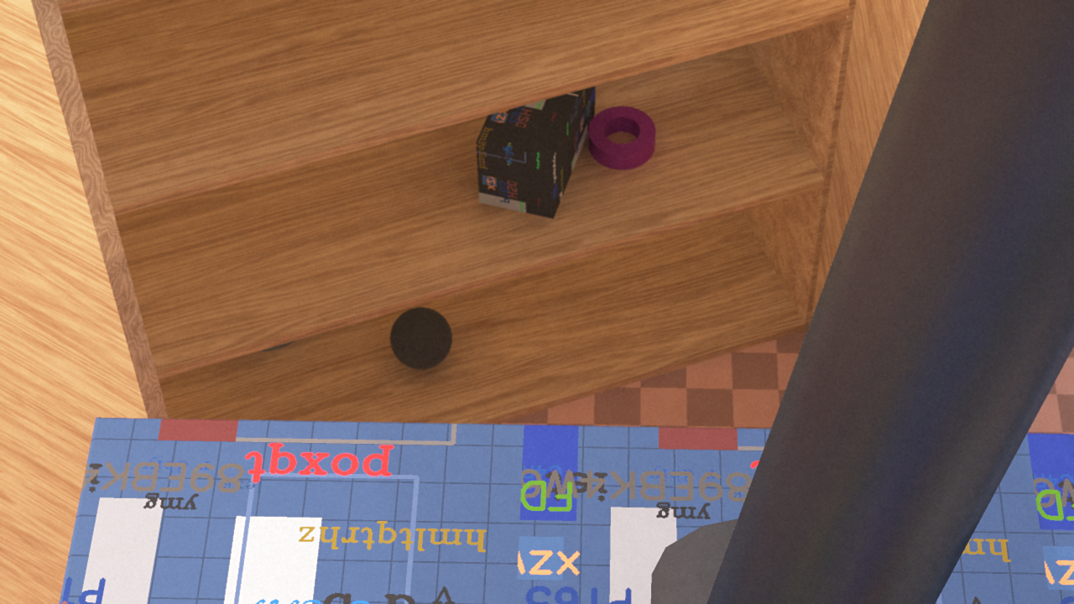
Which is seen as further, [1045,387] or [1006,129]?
[1045,387]

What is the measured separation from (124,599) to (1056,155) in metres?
0.547

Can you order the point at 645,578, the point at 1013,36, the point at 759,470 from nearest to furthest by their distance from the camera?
the point at 1013,36 < the point at 759,470 < the point at 645,578

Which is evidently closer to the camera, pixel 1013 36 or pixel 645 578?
pixel 1013 36

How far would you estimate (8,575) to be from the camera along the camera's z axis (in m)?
1.517

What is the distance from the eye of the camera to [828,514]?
1.815 feet

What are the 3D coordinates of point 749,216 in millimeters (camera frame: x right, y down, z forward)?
(208, -83, 2061)

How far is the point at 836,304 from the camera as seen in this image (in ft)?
1.679

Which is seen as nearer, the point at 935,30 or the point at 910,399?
the point at 935,30

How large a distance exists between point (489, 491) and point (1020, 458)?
0.231 metres

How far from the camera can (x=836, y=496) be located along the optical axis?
0.546 meters

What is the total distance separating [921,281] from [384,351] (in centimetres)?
152.0

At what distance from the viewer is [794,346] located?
1.988 m

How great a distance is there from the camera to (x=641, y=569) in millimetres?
882

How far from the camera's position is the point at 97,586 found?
2.892 feet

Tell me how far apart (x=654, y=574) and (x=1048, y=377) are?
0.232 meters

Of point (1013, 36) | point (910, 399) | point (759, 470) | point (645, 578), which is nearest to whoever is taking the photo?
point (1013, 36)

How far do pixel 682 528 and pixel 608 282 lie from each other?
1138 mm

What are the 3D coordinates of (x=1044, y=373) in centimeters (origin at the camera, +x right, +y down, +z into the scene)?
(12.1, 1.7, 50.2)

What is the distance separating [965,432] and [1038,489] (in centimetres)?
41.1

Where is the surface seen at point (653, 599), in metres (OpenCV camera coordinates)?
(0.039, 0.100, 0.706)

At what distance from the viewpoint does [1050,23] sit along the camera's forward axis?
1.345ft

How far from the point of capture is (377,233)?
1.800 meters
